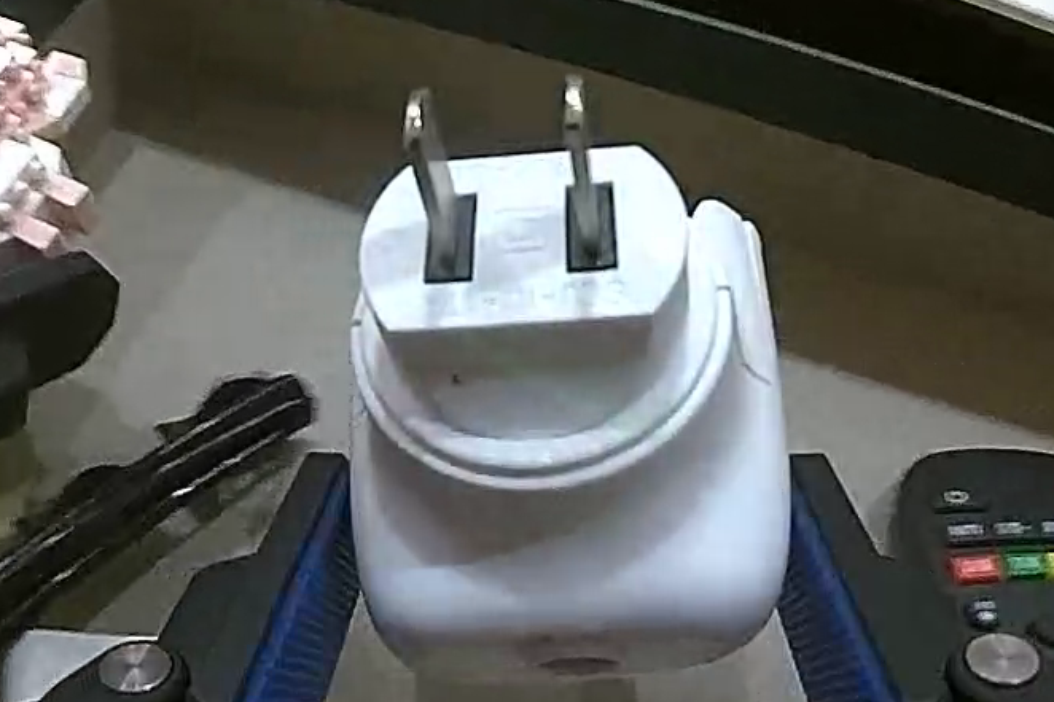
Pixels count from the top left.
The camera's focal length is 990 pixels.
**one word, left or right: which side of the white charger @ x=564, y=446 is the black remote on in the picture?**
right

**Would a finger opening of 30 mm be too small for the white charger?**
yes

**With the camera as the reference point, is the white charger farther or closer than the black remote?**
closer

